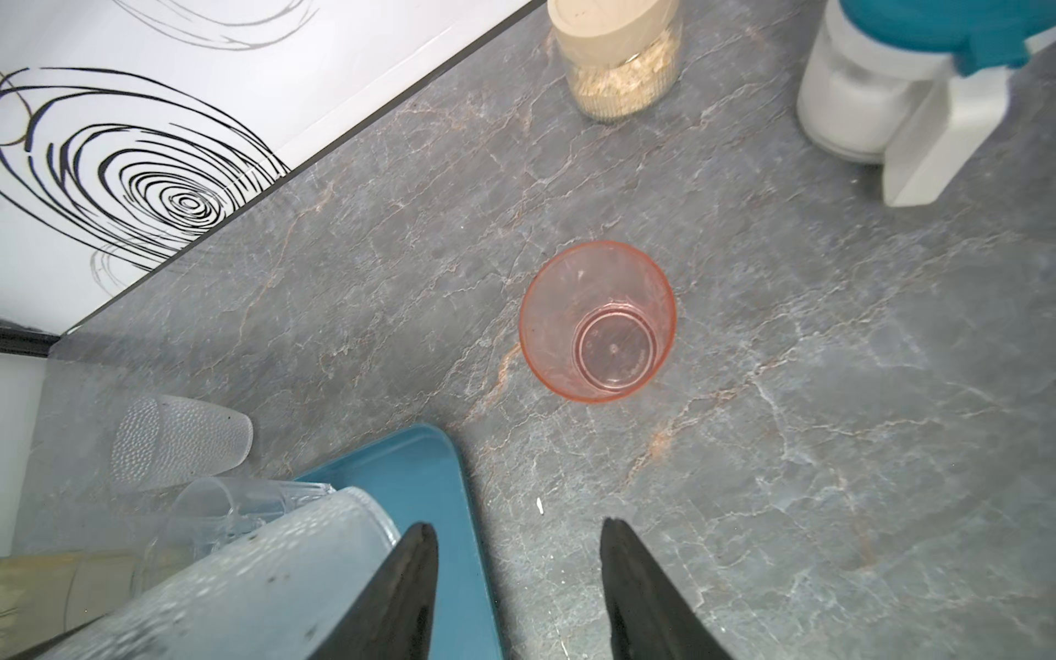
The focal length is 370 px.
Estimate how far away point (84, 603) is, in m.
0.276
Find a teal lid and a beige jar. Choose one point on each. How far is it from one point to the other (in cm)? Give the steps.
Teal lid: pixel (951, 33), depth ≈ 14.2 cm
Beige jar: pixel (617, 37), depth ≈ 21.5 cm
Offset across the image ≈ 12.0 cm
Depth offset = 21.5 - 14.2 = 7.3 cm
Straight-line distance = √(offset across the image² + depth offset²) = √(12.0² + 7.3²) = 14.0 cm
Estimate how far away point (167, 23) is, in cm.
33.0
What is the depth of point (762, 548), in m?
0.190
